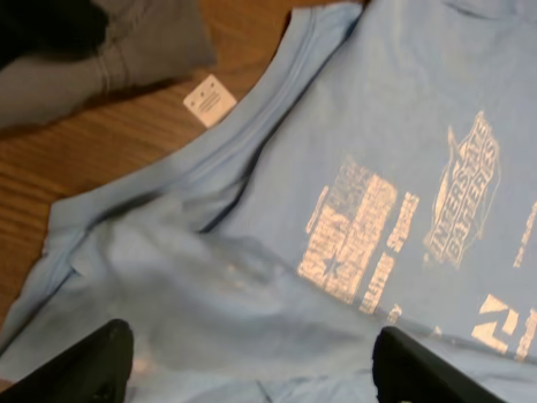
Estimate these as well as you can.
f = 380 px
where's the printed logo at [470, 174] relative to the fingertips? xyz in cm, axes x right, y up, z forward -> (16.9, 6.0, 19.7)
